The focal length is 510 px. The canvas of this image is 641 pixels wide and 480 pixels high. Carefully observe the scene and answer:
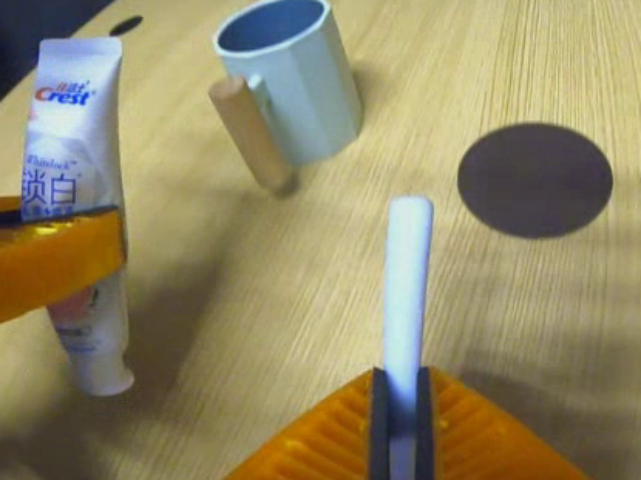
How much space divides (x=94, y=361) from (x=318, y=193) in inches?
6.28

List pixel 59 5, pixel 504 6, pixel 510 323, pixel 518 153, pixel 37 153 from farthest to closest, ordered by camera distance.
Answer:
pixel 59 5, pixel 504 6, pixel 518 153, pixel 510 323, pixel 37 153

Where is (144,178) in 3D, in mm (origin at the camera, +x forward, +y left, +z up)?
(342, 125, 47)

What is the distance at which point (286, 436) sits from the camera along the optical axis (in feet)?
0.371

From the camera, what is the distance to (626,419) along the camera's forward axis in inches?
6.49

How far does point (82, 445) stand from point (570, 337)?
0.249m

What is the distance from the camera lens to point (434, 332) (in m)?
0.216

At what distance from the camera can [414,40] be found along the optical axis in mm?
353

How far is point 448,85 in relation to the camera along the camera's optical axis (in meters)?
0.311

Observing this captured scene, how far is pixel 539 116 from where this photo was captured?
27.2 centimetres

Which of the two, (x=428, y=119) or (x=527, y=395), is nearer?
(x=527, y=395)

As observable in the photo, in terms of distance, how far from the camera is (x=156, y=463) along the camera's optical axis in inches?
8.43

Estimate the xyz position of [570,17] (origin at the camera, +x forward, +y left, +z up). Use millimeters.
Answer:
(323, -190, 194)

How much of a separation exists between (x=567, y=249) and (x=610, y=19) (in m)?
0.242

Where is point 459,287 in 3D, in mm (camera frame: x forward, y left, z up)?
(225, -63, -25)

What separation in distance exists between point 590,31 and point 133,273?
14.44 inches

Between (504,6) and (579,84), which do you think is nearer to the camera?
(579,84)

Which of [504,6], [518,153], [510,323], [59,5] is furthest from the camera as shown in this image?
[59,5]

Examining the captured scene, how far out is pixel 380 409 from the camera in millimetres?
125

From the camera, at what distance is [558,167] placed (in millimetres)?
246

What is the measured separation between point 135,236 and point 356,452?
0.800ft

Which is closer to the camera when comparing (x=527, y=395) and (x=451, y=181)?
(x=527, y=395)

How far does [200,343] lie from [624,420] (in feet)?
0.654
